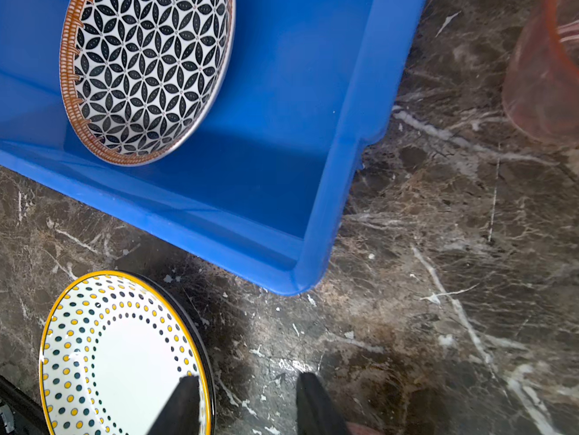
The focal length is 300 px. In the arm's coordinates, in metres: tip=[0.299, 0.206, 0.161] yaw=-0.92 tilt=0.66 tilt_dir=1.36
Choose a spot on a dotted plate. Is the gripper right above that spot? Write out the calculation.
Dotted plate: pixel (119, 371)
Where the gripper would land: (333, 293)
Error right in the picture ≈ -0.212 m
Error up in the picture ≈ -0.091 m
Picture right, in the arm's axes = (cos(yaw), sin(yaw)) = (cos(-0.92), sin(-0.92)) = (0.606, -0.796)
Picture up, in the arm's axes = (-sin(yaw), cos(yaw)) = (0.796, 0.606)
Move = error right * picture right + error up * picture up = -0.212 * (0.606, -0.796) + (-0.091) * (0.796, 0.606) = (-0.201, 0.114) m
New position = tip + move = (0.299, 0.206) + (-0.201, 0.114) = (0.098, 0.320) m
Length of the move = sqrt((-0.201)^2 + 0.114^2) = 0.231 m
Lined up (within 0.02 m)? 0.231 >= 0.02, so no
